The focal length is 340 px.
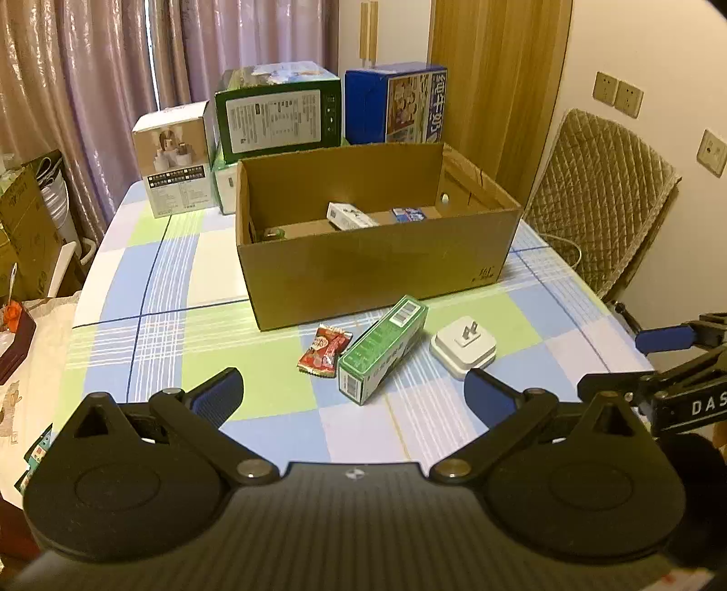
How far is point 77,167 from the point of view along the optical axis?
109.1 centimetres

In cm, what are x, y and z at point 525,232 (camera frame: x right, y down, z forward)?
(31.4, -10.4, 56.7)

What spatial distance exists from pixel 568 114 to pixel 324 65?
105.1cm

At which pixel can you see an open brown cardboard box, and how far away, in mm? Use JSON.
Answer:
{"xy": [376, 272], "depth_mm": 377}

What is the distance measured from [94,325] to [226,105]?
0.384m

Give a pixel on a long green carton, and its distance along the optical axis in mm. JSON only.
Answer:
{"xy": [384, 347], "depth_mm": 317}

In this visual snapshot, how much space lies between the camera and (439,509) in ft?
0.159

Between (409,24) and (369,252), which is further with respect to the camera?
(409,24)

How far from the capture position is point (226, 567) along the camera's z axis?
0.113ft

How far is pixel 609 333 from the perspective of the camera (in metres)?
0.396

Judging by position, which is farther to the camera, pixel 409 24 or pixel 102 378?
pixel 409 24

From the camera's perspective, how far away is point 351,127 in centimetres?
60.0

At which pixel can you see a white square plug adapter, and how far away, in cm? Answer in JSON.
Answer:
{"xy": [463, 347], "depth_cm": 35.1}

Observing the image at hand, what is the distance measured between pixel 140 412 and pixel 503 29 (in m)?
1.026

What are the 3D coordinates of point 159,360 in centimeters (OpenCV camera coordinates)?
(-23.5, 8.5, 35.4)

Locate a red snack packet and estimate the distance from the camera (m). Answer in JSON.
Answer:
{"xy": [324, 349], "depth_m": 0.364}

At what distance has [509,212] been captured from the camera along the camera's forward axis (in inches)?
14.58

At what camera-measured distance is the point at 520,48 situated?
69.2 cm

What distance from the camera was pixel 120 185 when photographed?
4.268ft

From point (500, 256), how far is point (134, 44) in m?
1.550

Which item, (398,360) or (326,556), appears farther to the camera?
(398,360)
